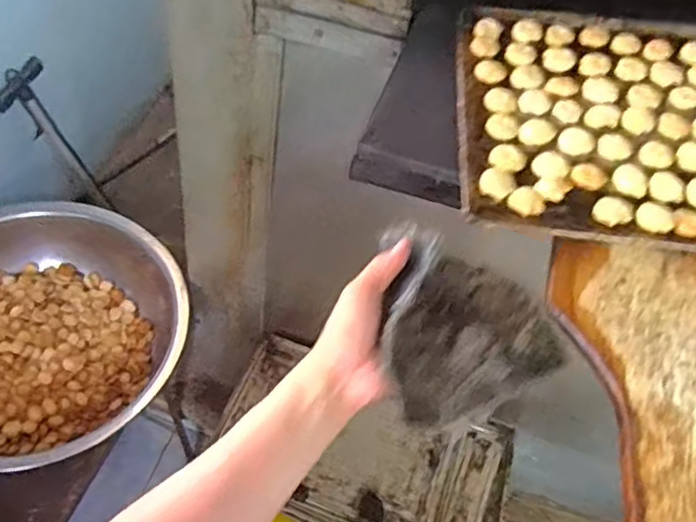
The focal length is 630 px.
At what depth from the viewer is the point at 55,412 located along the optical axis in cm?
122.0

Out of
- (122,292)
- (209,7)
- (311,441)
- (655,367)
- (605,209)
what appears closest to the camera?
(311,441)

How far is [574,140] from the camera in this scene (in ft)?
2.267

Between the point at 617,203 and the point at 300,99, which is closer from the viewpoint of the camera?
the point at 617,203

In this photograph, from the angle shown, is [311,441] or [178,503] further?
[311,441]

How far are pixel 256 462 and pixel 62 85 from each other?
5.014 feet

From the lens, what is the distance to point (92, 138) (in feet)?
5.956

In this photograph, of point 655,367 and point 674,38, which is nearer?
point 655,367

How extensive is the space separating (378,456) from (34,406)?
704mm

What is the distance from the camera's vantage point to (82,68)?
1.735 meters

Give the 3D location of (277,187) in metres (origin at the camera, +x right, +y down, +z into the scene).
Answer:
(-0.125, -0.120, 1.104)

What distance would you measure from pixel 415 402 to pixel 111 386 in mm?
958

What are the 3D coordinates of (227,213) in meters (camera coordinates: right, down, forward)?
(-0.223, -0.082, 1.164)

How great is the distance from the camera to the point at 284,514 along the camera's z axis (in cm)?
110.5

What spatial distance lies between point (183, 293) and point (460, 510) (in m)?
0.697

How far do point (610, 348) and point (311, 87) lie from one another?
23.33 inches

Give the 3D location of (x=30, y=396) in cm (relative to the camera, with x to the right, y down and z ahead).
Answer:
(-65.9, 27.8, 122.4)

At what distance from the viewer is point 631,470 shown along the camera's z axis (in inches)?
19.36

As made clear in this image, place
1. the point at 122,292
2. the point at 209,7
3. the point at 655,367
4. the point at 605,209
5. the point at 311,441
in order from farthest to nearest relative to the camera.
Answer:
1. the point at 122,292
2. the point at 209,7
3. the point at 605,209
4. the point at 655,367
5. the point at 311,441

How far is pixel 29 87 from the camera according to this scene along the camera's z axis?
1.582 m

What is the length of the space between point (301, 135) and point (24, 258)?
0.823 meters

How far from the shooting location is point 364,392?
0.499 metres

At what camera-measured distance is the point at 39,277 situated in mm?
1437
